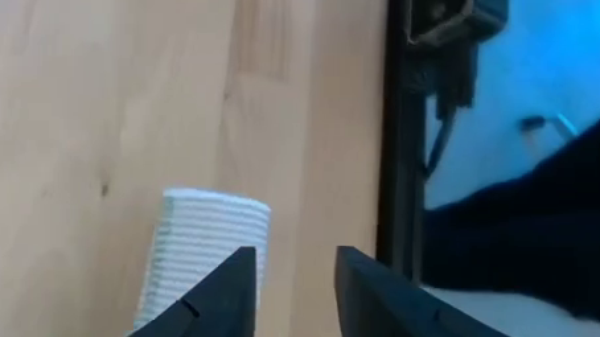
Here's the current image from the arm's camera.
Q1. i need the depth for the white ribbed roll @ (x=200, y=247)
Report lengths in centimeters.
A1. That's 16.3 centimetres.

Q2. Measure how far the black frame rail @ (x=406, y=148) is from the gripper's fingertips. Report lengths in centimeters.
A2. That's about 16.2 centimetres.

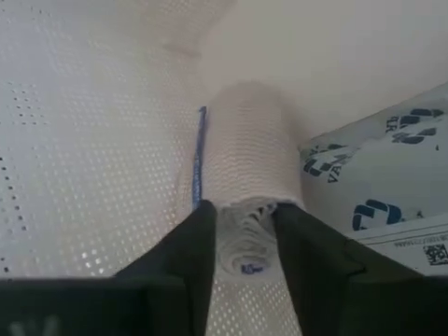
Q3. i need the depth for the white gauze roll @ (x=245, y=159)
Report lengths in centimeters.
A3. That's 11.0 centimetres.

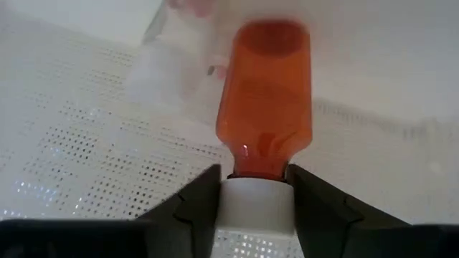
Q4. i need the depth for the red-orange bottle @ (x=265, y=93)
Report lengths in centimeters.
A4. That's 9.8 centimetres.

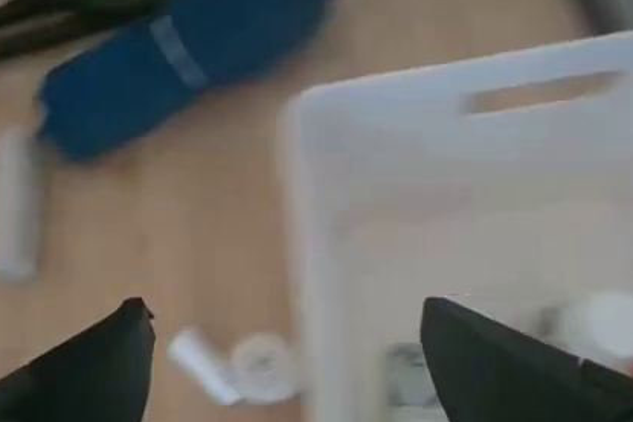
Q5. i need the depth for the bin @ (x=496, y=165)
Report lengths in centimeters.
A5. That's 39.6 centimetres.

